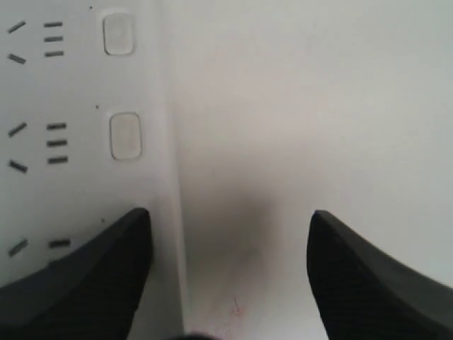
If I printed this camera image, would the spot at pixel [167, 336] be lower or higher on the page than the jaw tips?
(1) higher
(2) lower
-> (2)
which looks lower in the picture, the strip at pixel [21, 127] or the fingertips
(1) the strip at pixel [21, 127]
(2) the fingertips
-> (2)
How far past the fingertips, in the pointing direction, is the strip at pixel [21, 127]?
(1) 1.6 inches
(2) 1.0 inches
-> (2)
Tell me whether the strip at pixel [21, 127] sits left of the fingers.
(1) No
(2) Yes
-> (2)
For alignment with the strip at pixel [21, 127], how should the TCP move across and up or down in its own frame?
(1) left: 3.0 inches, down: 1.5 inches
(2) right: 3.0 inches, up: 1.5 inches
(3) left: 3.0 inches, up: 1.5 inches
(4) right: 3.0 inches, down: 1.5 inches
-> (3)
